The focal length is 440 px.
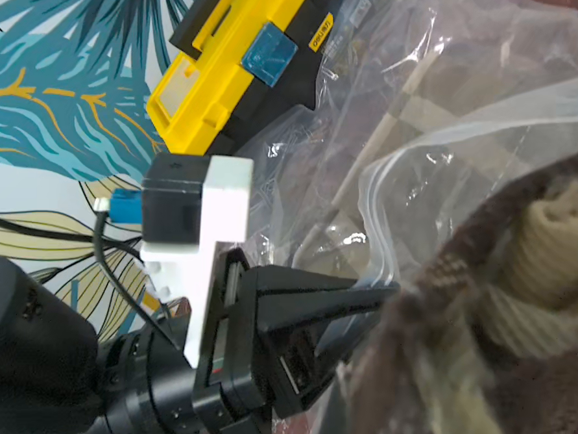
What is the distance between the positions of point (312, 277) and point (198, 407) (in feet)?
0.265

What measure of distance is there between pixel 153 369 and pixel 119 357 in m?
0.025

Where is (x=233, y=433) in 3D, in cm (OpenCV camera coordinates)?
(-2.3, 9.0, 22.4)

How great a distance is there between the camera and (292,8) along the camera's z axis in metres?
0.560

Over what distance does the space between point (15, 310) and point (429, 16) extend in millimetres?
483

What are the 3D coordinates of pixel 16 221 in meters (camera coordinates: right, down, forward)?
(-0.370, -0.003, 0.686)

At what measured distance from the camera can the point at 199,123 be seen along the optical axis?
1.926 ft

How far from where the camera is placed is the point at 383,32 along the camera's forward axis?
0.546 meters

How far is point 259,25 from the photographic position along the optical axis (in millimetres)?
560

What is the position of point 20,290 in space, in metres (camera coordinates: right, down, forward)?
(-0.112, 0.026, 0.215)

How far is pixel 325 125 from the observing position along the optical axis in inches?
23.21

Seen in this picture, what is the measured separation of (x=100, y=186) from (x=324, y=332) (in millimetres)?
578

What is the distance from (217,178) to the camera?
20.1 centimetres

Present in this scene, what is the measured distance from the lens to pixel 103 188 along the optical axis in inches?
29.36

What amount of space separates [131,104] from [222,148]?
0.752 feet

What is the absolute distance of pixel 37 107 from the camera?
67.4 centimetres

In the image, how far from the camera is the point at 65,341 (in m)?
0.232
